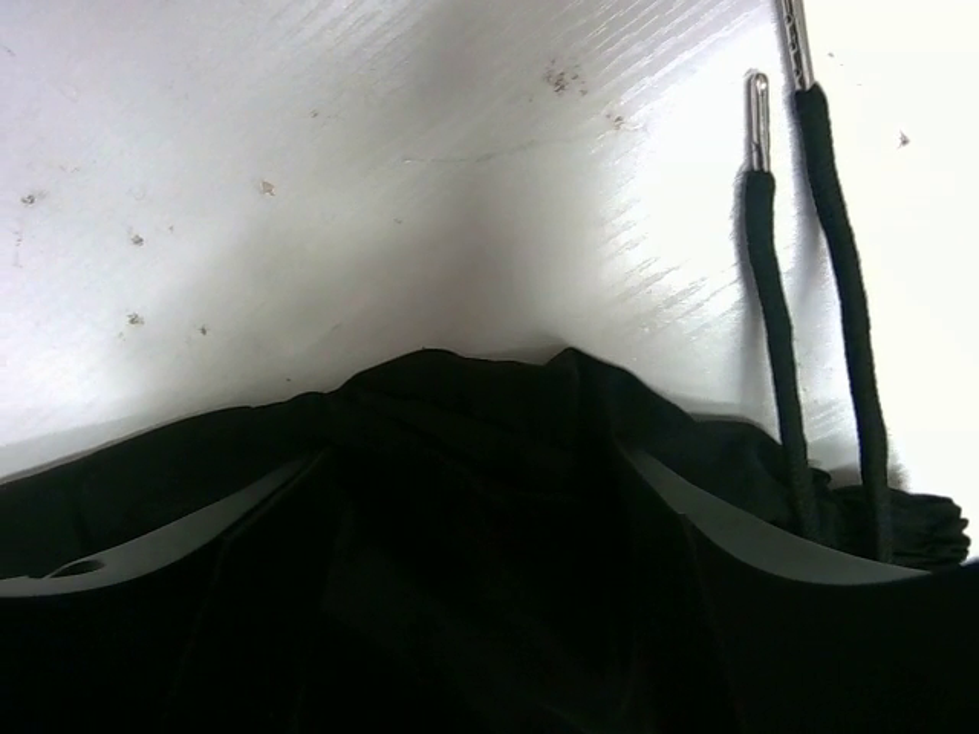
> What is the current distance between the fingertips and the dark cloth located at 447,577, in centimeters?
About 3.1 centimeters.
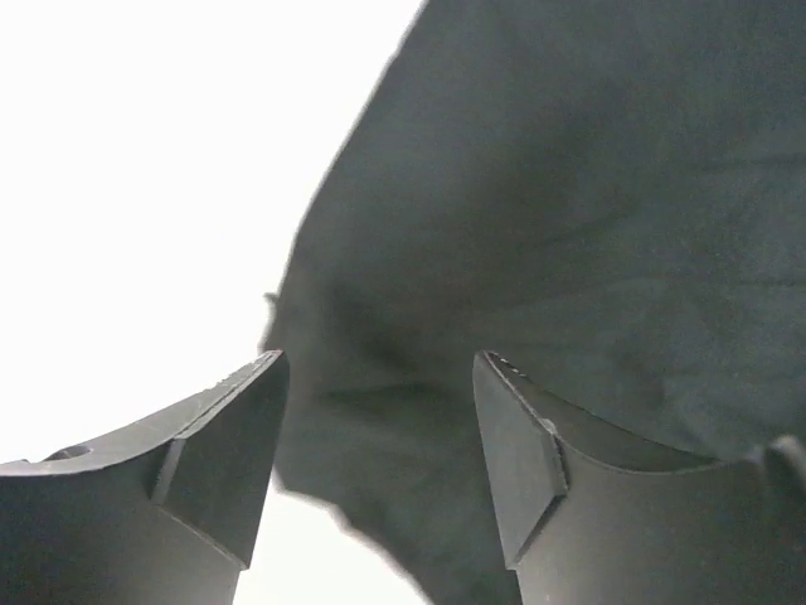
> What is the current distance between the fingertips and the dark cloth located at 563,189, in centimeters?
About 8.7 centimeters.
